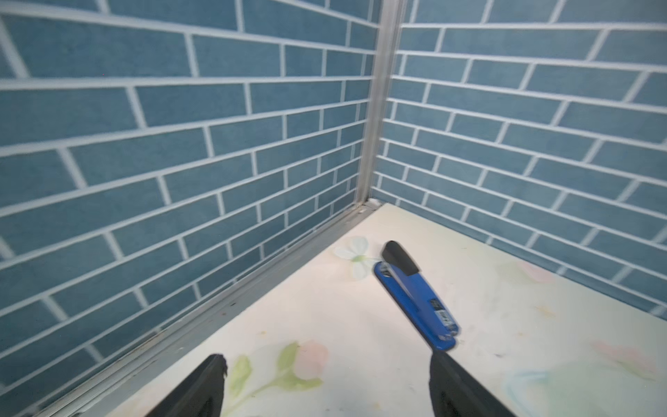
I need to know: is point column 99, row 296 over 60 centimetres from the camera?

nope

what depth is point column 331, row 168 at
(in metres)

The depth is 0.514 metres.

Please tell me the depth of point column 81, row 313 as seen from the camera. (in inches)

Close to 9.9 inches.

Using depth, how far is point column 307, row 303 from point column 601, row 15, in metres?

It comes to 0.544 metres.

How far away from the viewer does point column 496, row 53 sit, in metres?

0.393 metres, roughly.

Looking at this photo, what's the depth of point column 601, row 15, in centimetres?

It's about 31.5 centimetres away.

